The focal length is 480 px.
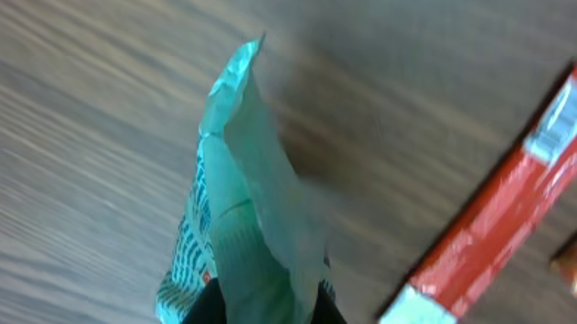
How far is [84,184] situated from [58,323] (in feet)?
0.283

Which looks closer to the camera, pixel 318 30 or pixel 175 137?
pixel 318 30

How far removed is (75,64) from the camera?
0.216m

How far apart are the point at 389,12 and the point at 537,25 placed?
0.201 ft

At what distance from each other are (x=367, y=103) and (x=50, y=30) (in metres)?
0.148

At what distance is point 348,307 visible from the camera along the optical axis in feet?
0.807

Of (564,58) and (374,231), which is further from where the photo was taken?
(374,231)

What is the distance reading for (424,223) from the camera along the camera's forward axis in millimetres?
228

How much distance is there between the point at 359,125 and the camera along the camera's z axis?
21.6 cm

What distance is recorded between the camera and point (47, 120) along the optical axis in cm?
22.6

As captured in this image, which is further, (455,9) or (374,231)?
(374,231)

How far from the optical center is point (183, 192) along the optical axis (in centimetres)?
23.3

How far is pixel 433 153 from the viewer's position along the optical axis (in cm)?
21.7

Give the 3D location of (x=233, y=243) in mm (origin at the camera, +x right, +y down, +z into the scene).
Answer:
(-9, 13, 78)

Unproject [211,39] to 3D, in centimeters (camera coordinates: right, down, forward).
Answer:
(-3.4, -5.5, 20.8)

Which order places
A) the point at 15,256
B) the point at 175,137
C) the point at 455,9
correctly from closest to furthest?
1. the point at 455,9
2. the point at 175,137
3. the point at 15,256

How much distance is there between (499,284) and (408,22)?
0.436 feet

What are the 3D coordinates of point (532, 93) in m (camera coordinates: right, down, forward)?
(0.104, -0.030, 0.206)

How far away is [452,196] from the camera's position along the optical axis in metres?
0.223

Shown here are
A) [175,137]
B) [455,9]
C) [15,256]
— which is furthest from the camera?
[15,256]

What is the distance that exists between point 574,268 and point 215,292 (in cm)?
19.5

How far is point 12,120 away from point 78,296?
10.0 centimetres

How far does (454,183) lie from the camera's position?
8.70 inches
